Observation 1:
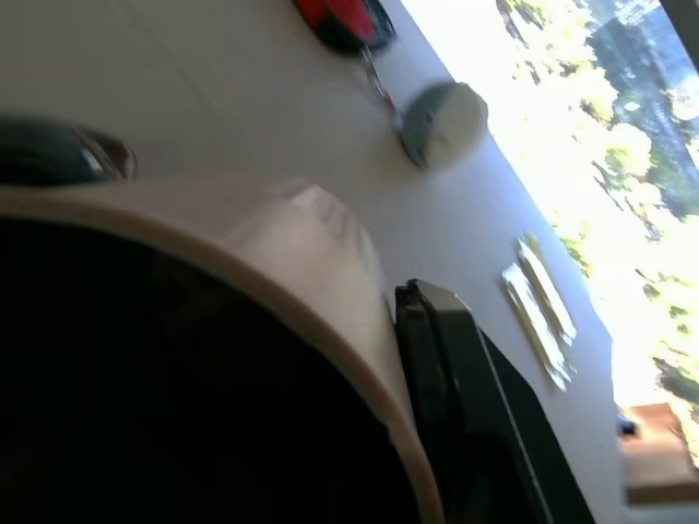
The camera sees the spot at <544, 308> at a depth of 0.477m.
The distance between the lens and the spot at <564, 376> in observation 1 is 0.449m.
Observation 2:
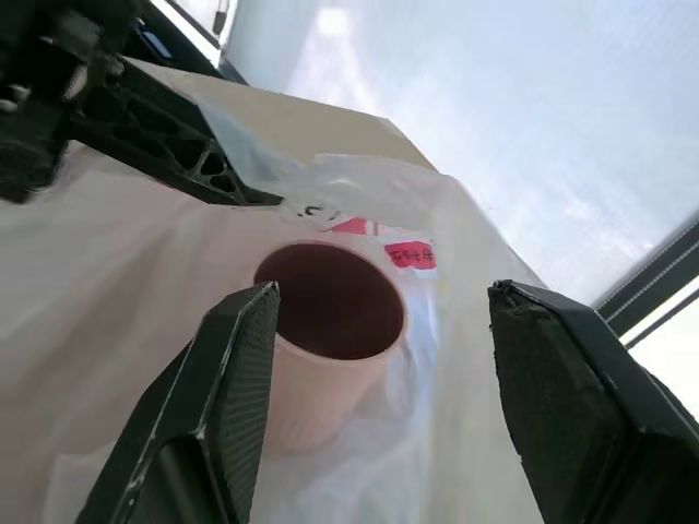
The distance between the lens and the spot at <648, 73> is 0.599m.
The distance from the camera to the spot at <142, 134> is 0.134m.
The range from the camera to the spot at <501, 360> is 0.094m.
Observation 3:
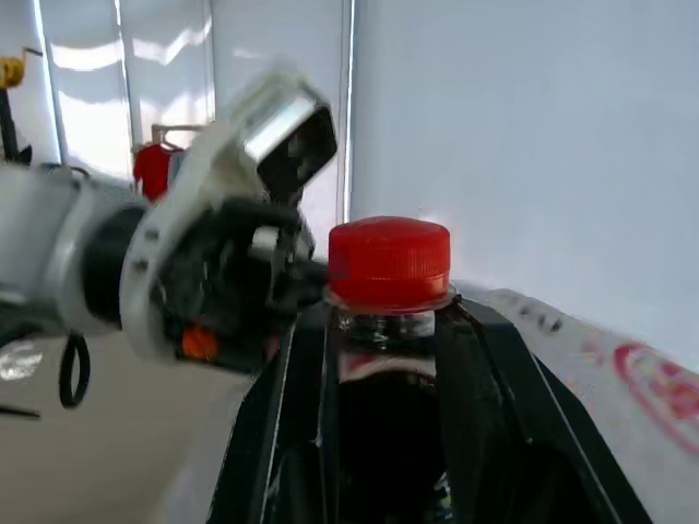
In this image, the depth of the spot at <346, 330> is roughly 0.086m.
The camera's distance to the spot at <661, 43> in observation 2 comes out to 0.585m.
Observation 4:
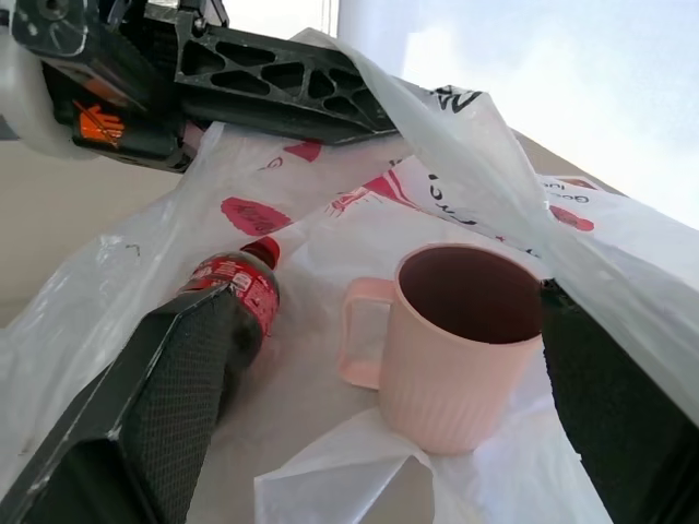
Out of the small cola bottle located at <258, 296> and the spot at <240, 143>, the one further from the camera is the small cola bottle located at <258, 296>.
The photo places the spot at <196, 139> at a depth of 0.127m.
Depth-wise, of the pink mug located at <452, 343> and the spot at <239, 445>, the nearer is the pink mug located at <452, 343>.
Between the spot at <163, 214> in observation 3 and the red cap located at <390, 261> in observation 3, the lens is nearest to the red cap located at <390, 261> in observation 3.
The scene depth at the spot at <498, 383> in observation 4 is 0.190m.
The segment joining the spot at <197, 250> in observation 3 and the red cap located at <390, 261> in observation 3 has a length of 0.091m.
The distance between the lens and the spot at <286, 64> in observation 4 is 0.115m.
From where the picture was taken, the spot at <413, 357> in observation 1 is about 0.066m away.
